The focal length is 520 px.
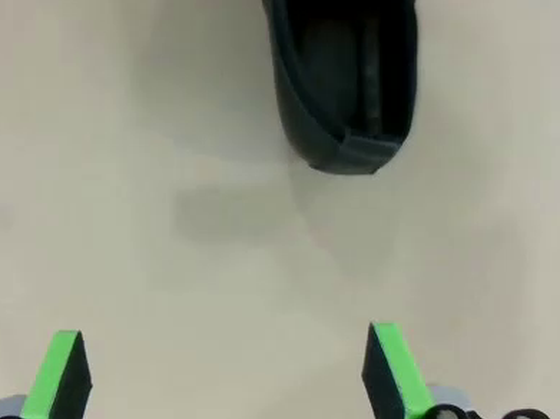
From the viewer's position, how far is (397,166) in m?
0.325

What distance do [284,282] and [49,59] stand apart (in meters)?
0.210

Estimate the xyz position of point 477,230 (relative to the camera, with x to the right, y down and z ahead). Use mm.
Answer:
(134, 15, 336)

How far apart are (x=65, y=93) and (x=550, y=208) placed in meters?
0.337

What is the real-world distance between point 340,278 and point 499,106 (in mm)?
155

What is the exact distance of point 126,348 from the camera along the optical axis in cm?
34.2

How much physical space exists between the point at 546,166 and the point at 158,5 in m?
0.279

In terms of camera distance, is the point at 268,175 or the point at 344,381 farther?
the point at 344,381

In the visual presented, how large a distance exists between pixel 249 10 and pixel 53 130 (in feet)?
0.479

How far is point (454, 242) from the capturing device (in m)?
0.337

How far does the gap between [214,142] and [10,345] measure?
0.212m

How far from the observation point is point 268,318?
0.341 m

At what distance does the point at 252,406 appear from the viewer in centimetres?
35.5

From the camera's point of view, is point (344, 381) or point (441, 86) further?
point (344, 381)

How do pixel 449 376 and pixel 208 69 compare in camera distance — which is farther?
pixel 449 376

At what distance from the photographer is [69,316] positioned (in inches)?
13.21

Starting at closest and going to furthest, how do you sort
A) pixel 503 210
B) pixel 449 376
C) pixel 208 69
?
pixel 208 69
pixel 503 210
pixel 449 376

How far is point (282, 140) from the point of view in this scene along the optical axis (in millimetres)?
319

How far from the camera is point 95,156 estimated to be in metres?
0.315

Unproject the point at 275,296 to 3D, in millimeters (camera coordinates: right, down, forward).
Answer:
(-2, 57, 339)

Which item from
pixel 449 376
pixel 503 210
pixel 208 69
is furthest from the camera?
pixel 449 376

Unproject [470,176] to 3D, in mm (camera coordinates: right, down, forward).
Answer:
(126, -21, 329)

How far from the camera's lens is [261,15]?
302 millimetres
